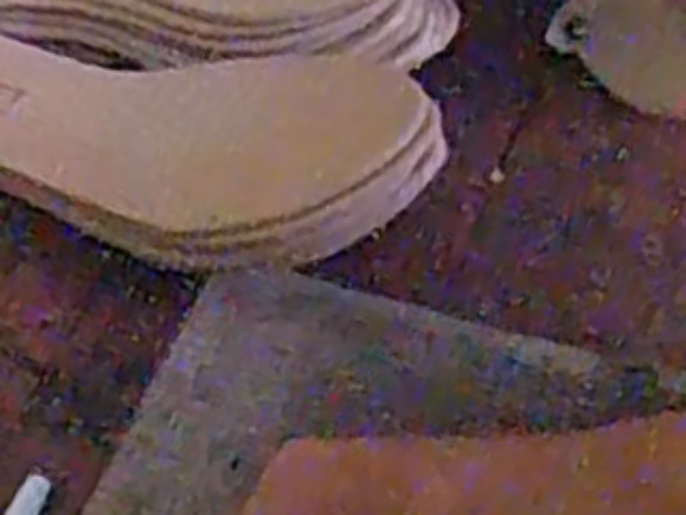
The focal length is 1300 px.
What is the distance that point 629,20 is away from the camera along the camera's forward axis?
478 mm

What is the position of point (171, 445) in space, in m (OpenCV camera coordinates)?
(-0.051, 0.057, 0.396)

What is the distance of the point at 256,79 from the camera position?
44.7 centimetres

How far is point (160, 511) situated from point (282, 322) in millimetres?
71

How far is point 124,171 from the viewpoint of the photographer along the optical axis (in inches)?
17.74

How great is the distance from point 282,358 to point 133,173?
90 mm

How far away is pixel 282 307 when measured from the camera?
0.417 meters

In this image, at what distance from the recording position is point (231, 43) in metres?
0.462

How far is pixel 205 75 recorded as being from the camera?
45.7 cm

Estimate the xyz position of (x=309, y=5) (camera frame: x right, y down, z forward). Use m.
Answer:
(-0.011, -0.087, 0.456)

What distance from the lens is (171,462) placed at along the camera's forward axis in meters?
0.391

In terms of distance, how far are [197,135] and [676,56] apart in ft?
0.581

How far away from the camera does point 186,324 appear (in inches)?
16.54

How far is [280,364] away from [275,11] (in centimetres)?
13.1

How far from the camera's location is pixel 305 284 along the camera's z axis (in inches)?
16.60

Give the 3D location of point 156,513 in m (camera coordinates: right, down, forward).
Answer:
(-0.054, 0.075, 0.382)
